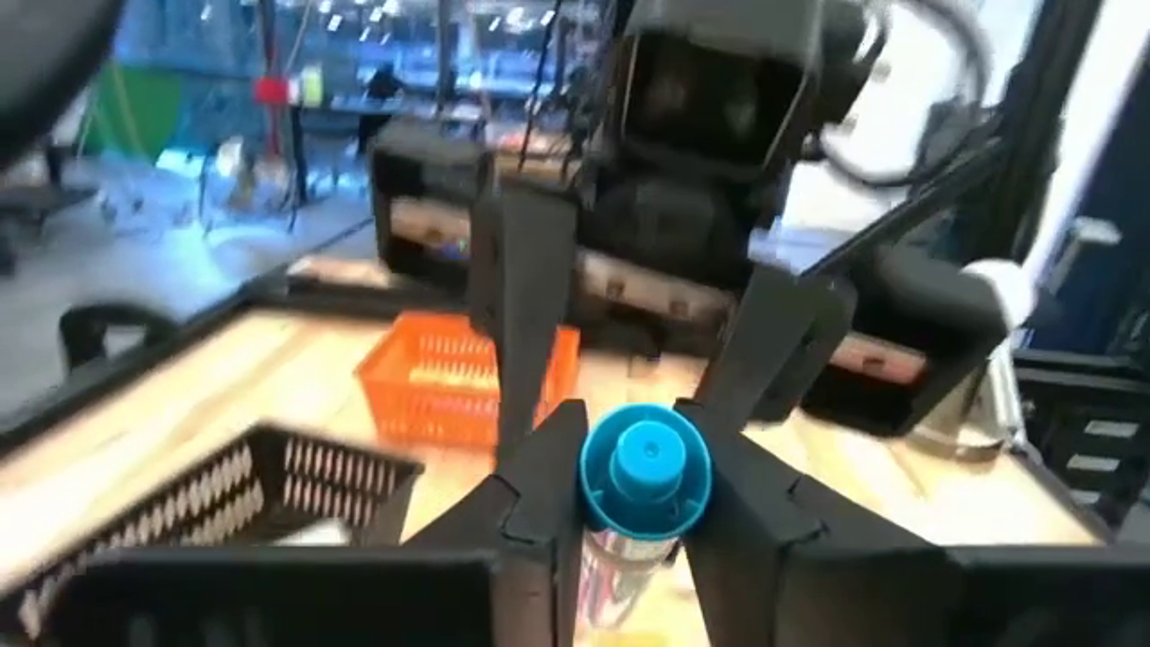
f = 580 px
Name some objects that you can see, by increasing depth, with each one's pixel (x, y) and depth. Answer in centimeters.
- black plastic basket: [270, 484], 34.4 cm
- black plastic basket: [1091, 430], 58.0 cm

